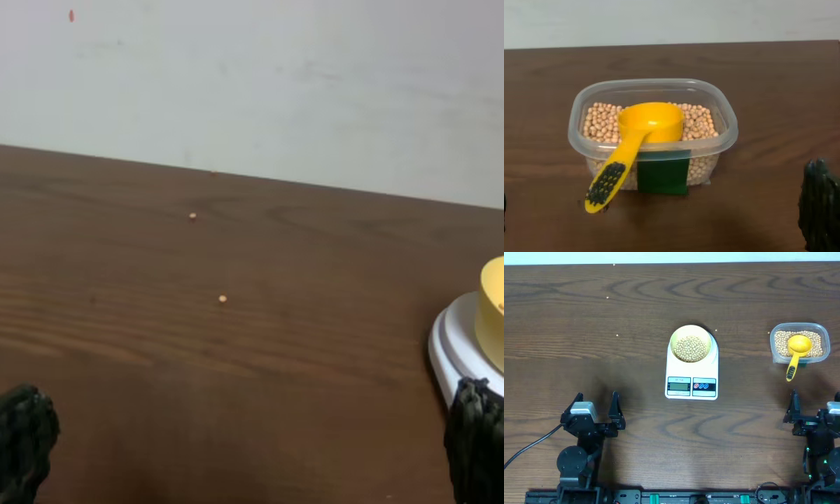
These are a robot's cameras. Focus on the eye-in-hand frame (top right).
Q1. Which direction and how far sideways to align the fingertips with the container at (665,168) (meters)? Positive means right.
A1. 0.017

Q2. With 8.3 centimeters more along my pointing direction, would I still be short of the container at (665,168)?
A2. yes

